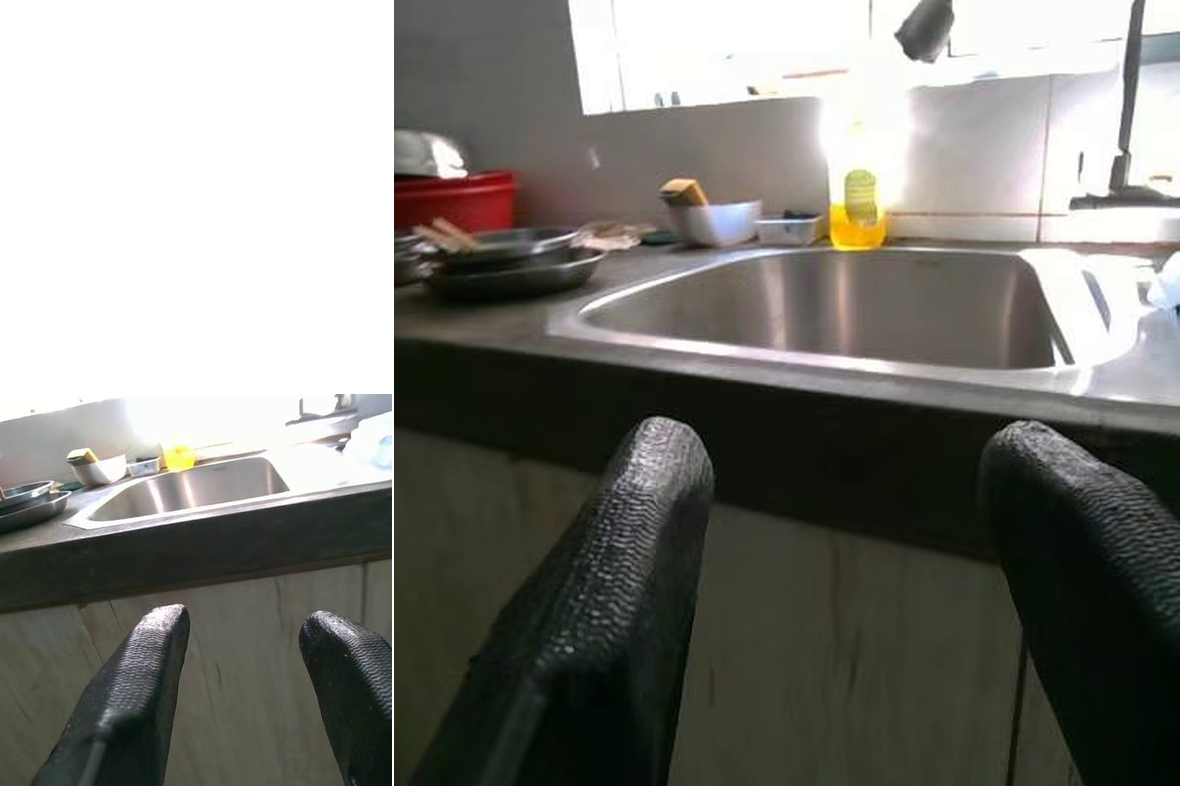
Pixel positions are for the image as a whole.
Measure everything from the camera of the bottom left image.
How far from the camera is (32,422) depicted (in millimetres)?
882

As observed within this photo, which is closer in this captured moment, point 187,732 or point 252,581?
point 252,581

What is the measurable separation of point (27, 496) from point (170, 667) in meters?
0.537

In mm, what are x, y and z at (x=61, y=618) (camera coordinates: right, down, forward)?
(-188, 40, 484)

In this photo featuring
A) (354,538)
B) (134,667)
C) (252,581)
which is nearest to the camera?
(134,667)

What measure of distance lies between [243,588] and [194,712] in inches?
9.76

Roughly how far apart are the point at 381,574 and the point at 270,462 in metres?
0.454

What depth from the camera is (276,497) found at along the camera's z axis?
0.390m

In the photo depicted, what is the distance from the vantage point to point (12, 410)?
892 millimetres

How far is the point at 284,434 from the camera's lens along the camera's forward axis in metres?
0.805

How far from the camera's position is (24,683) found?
1.840 feet

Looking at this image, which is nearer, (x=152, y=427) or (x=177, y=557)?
(x=177, y=557)

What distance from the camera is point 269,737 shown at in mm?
565

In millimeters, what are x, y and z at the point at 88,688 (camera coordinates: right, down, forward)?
(-21, 19, 66)

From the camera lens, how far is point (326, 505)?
1.158 feet

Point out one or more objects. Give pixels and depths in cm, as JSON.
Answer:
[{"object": "yellow bottle", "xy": [177, 455], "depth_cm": 81.5}, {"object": "white bowl", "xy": [99, 470], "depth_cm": 80.3}]

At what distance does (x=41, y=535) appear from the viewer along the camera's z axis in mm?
466

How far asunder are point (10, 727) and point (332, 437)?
0.922m
